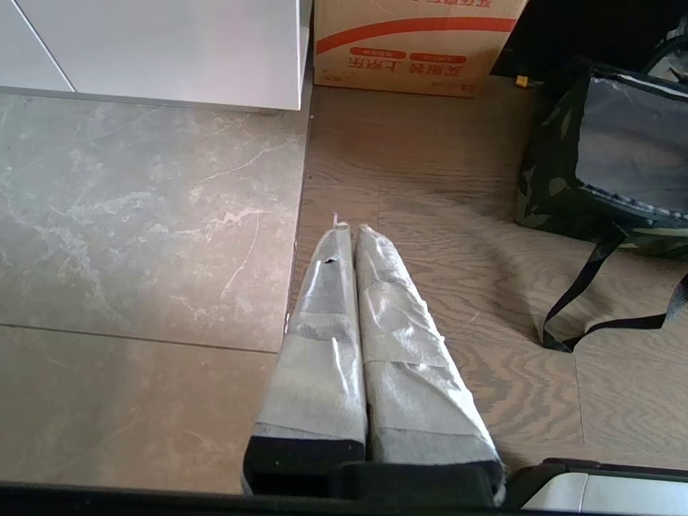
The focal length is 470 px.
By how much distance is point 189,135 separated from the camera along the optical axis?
82.8 centimetres

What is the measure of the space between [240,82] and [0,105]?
0.51 m

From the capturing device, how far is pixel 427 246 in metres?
0.78

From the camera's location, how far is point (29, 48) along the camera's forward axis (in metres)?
0.63

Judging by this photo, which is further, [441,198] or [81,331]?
[441,198]

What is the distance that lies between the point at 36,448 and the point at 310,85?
748 millimetres

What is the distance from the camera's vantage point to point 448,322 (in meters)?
0.73

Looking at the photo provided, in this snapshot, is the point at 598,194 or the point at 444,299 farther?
the point at 444,299

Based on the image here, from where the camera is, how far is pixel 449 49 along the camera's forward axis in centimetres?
78.9

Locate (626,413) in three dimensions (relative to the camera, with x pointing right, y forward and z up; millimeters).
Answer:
(409, 706, -228)

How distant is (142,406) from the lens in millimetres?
645

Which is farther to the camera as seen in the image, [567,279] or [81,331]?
[567,279]

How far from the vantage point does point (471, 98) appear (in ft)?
2.97

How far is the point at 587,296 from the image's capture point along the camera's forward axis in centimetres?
76.8

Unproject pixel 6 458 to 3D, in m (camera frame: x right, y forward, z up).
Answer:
(-0.470, 0.607, -0.279)

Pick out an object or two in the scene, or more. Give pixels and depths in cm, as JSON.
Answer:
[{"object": "bag", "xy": [636, 158], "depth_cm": 85.1}]

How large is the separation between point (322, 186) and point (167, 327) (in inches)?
13.67

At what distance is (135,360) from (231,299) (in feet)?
0.55
